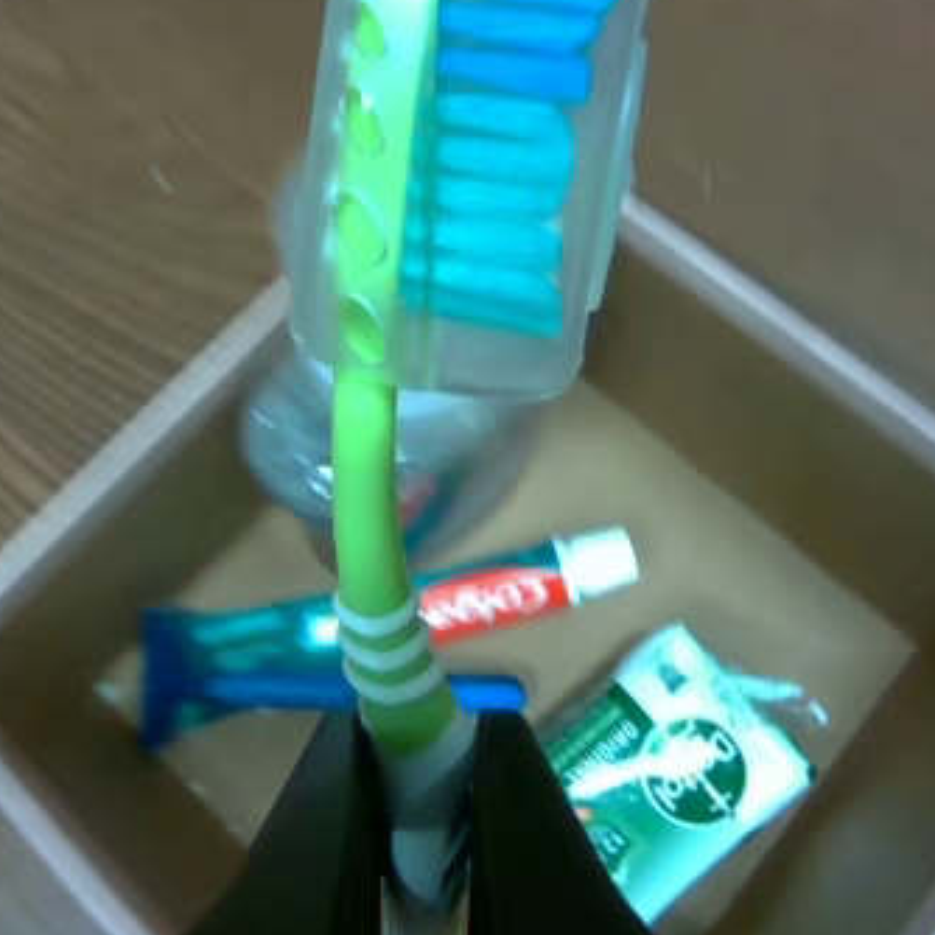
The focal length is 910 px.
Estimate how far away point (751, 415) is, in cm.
24.5
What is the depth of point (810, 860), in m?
0.237
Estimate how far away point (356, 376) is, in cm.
7.4
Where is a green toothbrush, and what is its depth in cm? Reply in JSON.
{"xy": [370, 496], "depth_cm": 7.7}
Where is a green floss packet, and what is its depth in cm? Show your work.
Pixel: (681, 760)
Endpoints: (611, 677), (748, 836)
Apparent size = sqrt((748 - 611)**2 + (836 - 677)**2) = 210 px
True size ~ 5.3 cm
Depth = focal length * true size / apparent size = 910 * 5.3 / 210 = 23.0 cm
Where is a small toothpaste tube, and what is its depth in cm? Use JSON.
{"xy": [510, 594], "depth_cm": 27.0}
